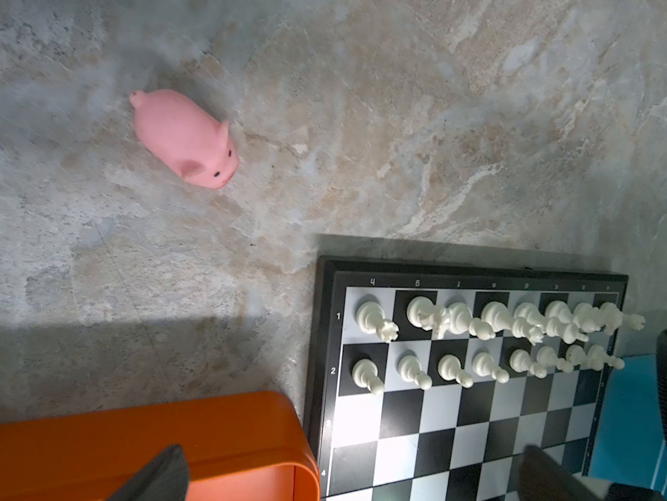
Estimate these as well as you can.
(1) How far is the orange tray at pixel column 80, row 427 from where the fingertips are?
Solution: 15.1 centimeters away.
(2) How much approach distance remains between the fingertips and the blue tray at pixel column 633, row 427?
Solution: Approximately 15.6 centimeters.
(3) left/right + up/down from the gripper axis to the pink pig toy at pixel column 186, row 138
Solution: The sideways and vertical offset from the gripper's axis to the pink pig toy at pixel column 186, row 138 is 7.1 centimeters to the left and 6.5 centimeters up.
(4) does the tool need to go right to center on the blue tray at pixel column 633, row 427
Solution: Yes
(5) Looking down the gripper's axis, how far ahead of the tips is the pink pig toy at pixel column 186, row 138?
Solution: That'd be 9.9 centimeters.
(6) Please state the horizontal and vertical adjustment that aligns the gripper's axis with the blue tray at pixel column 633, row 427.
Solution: The alignment correction needed for the blue tray at pixel column 633, row 427 in gripper coordinates is 26.1 centimeters to the right and 17.9 centimeters down.
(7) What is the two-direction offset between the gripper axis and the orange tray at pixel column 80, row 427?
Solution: The in-plane displacement from the gripper axis to the orange tray at pixel column 80, row 427 amounts to 13.0 centimeters to the left and 5.3 centimeters down.
